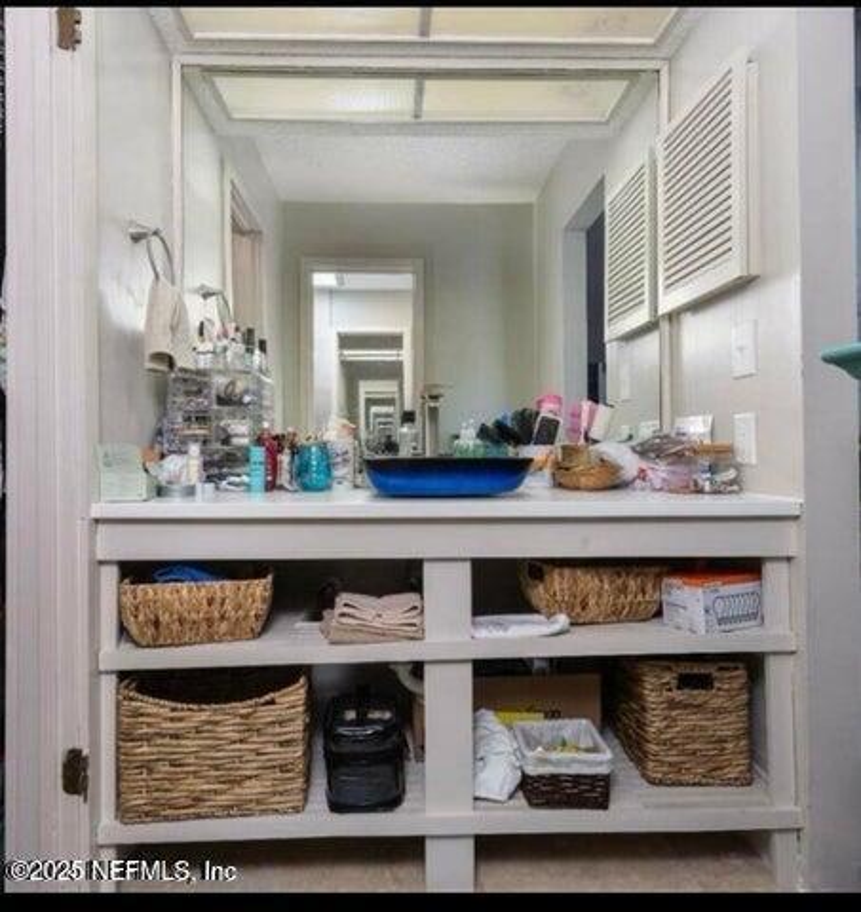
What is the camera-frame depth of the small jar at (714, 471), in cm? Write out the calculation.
Edges: (717, 442), (717, 494)
Real size across the view ≈ 11.9 cm
Size in the image = 494 − 442 = 52 px
Focal length ≈ 620 px
Depth = focal length × real size ÷ size in the image = 620 × 11.9 ÷ 52 = 141.9 cm
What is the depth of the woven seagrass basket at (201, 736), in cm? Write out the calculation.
Edges: (115, 742), (311, 742)
Real size across the view ≈ 37.9 cm
Size in the image = 311 − 115 = 196 px
Depth = focal length × real size ÷ size in the image = 620 × 37.9 ÷ 196 = 119.9 cm
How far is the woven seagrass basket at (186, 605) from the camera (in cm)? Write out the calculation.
Edges: (119, 614), (271, 607)
Real size across the view ≈ 29.1 cm
Size in the image = √((271 − 119)² + (614 − 607)²) = 152 px
Depth = focal length × real size ÷ size in the image = 620 × 29.1 ÷ 152 = 118.7 cm
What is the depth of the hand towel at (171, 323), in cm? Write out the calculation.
Edges: (162, 276), (167, 371)
Real size across the view ≈ 21.3 cm
Size in the image = √((167 − 162)² + (371 − 276)²) = 95 px
Depth = focal length × real size ÷ size in the image = 620 × 21.3 ÷ 95 = 139.0 cm
